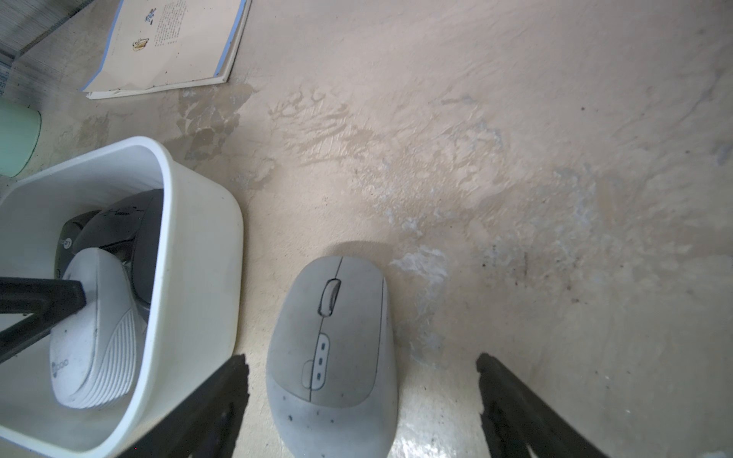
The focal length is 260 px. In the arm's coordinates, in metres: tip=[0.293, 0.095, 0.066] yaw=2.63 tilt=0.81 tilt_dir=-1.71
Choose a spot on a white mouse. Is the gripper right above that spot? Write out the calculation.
White mouse: pixel (332, 373)
Where the gripper would land: (386, 359)
Gap right in the image ≈ -0.022 m
Gap up in the image ≈ -0.006 m
Image right, in the arm's axes = (cos(yaw), sin(yaw)) = (cos(2.63), sin(2.63)) = (-0.872, 0.490)
Image up, in the arm's axes = (-sin(yaw), cos(yaw)) = (-0.490, -0.872)
Move = gap right * image right + gap up * image up = -0.022 * (-0.872, 0.490) + (-0.006) * (-0.490, -0.872) = (0.022, -0.006) m
Goal = tip + move = (0.293, 0.095) + (0.022, -0.006) = (0.315, 0.089) m
Distance to move = sqrt(0.022^2 + (-0.006)^2) = 0.023 m
Lined up (within 0.02 m)? 0.023 >= 0.02, so no
